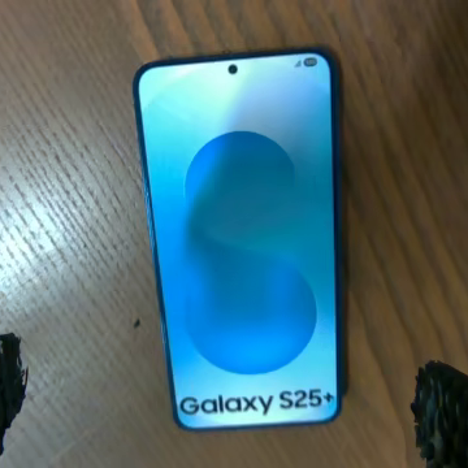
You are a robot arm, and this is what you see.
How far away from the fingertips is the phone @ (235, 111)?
Approx. 10.6 centimetres.

